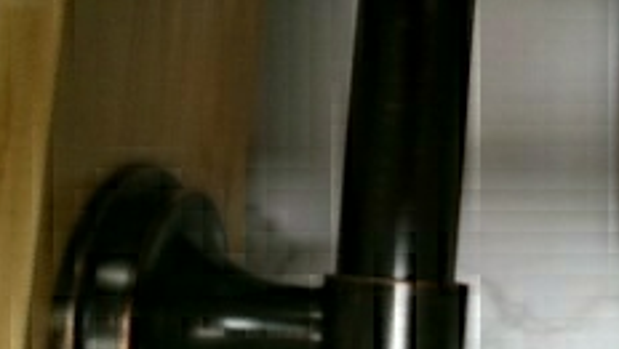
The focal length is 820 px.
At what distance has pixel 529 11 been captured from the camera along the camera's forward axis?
222 mm

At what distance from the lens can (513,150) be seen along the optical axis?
220 mm

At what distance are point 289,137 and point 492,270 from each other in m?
0.068

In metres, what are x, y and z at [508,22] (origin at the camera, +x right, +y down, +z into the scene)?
(0.055, -0.042, 0.223)

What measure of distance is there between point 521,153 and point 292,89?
0.068 meters

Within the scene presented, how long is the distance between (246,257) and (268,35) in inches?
2.51

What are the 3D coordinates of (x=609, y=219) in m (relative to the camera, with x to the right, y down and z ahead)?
(0.080, 0.012, 0.212)

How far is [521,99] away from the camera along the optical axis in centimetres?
22.1

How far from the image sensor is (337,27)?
0.772ft

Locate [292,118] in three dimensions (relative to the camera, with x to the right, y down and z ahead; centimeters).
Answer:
(-0.5, -1.6, 23.6)

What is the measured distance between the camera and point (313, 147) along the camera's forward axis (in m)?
0.234

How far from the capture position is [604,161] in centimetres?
21.4

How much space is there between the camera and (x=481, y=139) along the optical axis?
22.2 centimetres

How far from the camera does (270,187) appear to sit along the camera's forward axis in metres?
0.236

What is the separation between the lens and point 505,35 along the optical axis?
223mm
